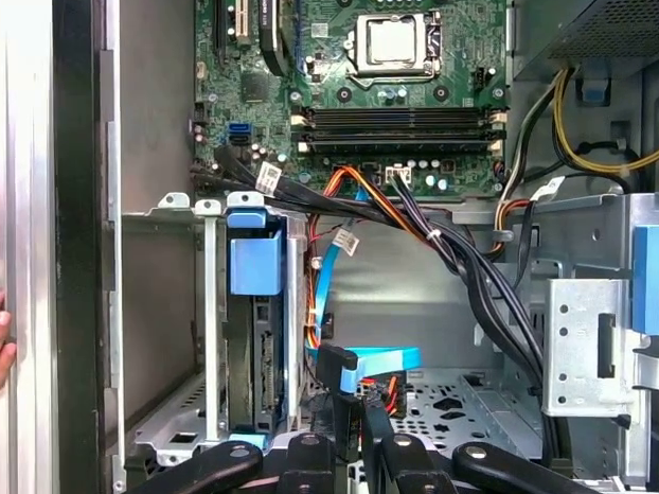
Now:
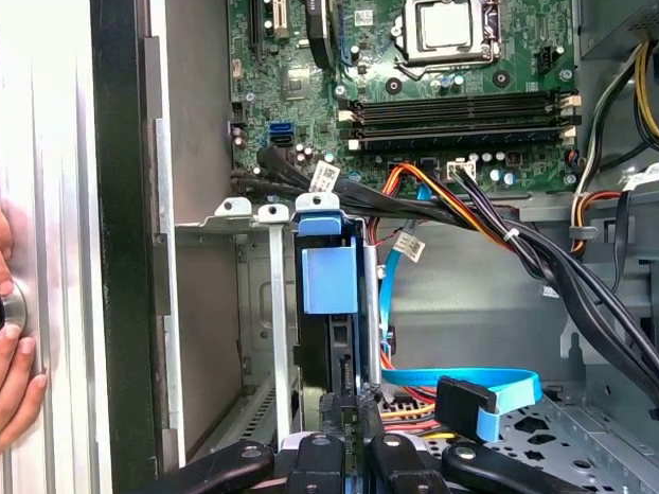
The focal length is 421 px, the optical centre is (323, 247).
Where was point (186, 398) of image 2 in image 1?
[134, 367]
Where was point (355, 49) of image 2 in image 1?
[309, 59]
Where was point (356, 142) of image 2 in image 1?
[305, 145]
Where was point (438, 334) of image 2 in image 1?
[376, 323]
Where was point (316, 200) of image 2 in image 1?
[244, 198]
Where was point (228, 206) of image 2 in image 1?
[169, 199]
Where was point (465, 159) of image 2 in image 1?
[403, 165]
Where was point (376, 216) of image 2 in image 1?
[316, 213]
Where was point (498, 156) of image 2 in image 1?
[433, 163]
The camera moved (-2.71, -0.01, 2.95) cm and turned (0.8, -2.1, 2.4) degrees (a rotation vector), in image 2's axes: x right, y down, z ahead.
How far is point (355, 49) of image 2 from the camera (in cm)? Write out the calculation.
Match in image 1: (309, 59)
Lens distortion: small
Without the rotation = (309, 59) rotated by (-0.8, 2.1, -2.4) degrees = (317, 67)
Shift in x = 317 − 355 = -38 px
Pixels from centre = 317 − 323 = -6 px
Depth = (focal length × move right − pixels from centre × move ahead) ÷ shift = (421 × (-2.71) − (-6) × 2.95) ÷ (-38) = (-1140.91 − (-17.7)) ÷ (-38) = -1123.21 ÷ (-38) = 29.6 cm
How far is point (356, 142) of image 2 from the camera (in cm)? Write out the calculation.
Match in image 1: (305, 145)
Lens distortion: small
Without the rotation = (305, 145) rotated by (-0.8, 2.1, -2.4) degrees = (316, 152)
Shift in x = 316 − 356 = -40 px
Pixels from centre = 316 − 323 = -7 px
Depth = (focal length × move right − pixels from centre × move ahead) ÷ shift = (421 × (-2.71) − (-7) × 2.95) ÷ (-40) = (-1140.91 − (-20.65)) ÷ (-40) = -1120.26 ÷ (-40) = 28.0 cm
